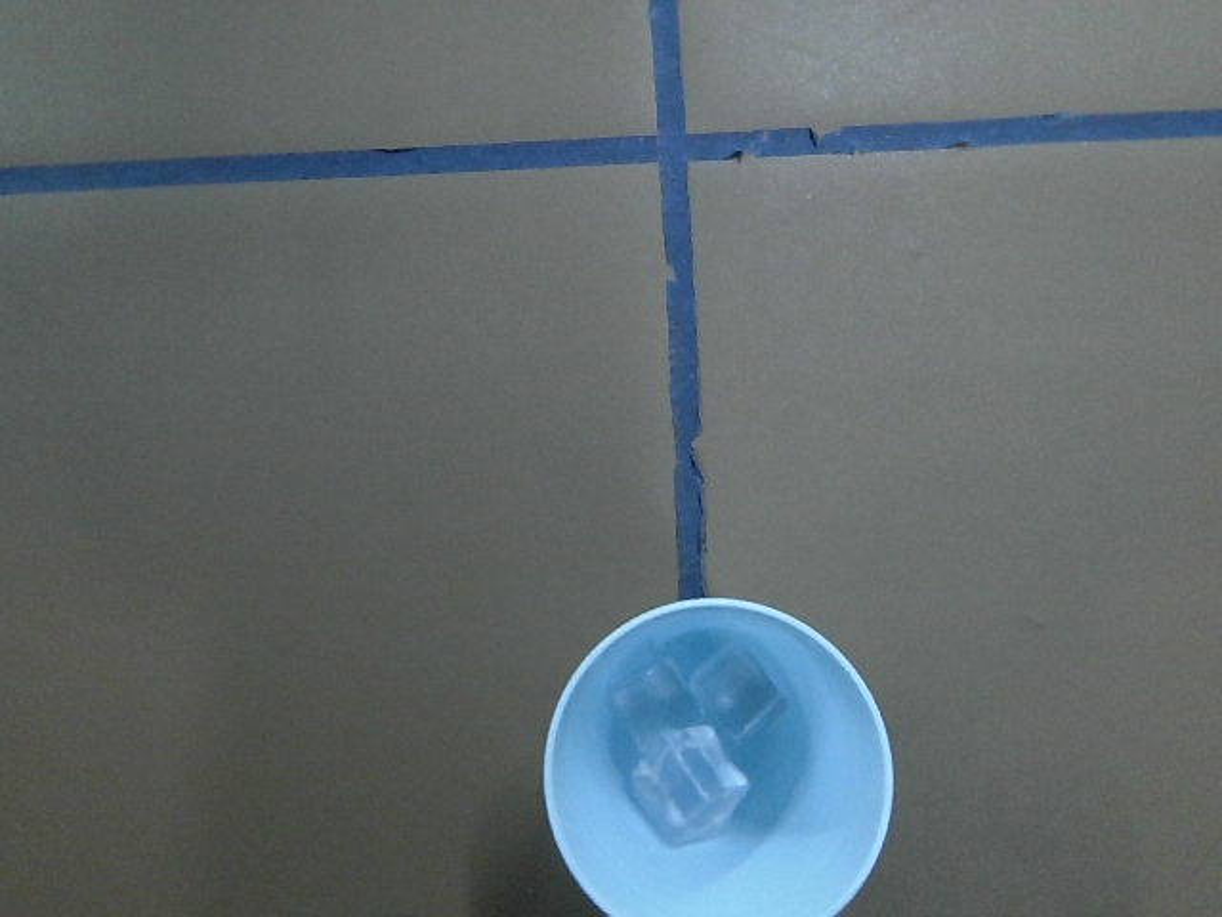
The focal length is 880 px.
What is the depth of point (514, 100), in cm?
30.7
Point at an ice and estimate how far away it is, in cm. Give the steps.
Pixel: (690, 788)
Edges: (656, 738), (719, 832)
Size in the image = √((719 − 656)² + (832 − 738)²) = 113 px
Real size ≈ 3.2 cm
Depth = focal length × real size ÷ size in the image = 880 × 3.2 ÷ 113 = 24.9 cm
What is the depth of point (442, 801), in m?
0.278
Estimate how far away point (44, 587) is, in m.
0.289
